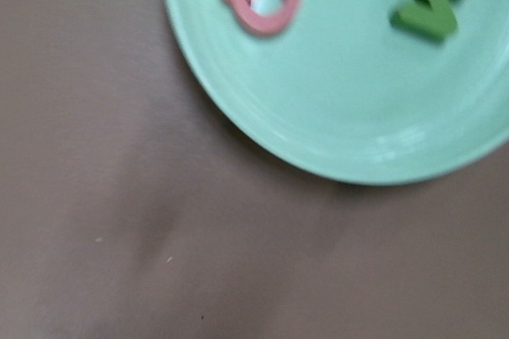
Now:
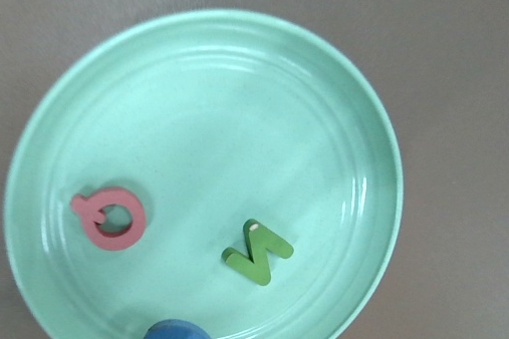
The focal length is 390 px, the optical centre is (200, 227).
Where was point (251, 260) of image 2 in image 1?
[428, 6]
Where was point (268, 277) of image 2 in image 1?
[455, 25]
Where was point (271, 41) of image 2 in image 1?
out of view
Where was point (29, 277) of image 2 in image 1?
[198, 58]
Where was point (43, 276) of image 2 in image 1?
[210, 64]
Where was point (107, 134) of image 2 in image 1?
out of view
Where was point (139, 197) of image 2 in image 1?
out of view
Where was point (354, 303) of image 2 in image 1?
out of view
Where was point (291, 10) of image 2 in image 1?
out of view
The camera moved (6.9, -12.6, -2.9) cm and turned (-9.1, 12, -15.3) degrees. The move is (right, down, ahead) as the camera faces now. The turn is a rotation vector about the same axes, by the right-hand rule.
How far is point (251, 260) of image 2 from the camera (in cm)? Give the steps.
Same point in image 1: (428, 6)
Lens distortion: small
With the camera's turn undone = (428, 6) rotated by (9.1, -12, 15.3) degrees = (400, 7)
Shift in y = 7 - 260 = -253 px
Pixels from centre = 7 - 227 = -220 px
Depth = (focal length * move down - pixels from centre * move ahead) / shift = (390 * (-12.6) - (-220) * (-2.9)) / (-253) = (-4914 - 638) / (-253) = -5552 / (-253) = 21.9 cm
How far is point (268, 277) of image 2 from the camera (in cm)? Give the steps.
Same point in image 1: (455, 25)
Lens distortion: small
With the camera's turn undone = (455, 25) rotated by (9.1, -12, 15.3) degrees = (415, 35)
Shift in y = 35 - 277 = -242 px
Pixels from centre = 35 - 227 = -192 px
Depth = (focal length * move down - pixels from centre * move ahead) / shift = (390 * (-12.6) - (-192) * (-2.9)) / (-242) = (-4914 - 556.8) / (-242) = -5470.8 / (-242) = 22.6 cm
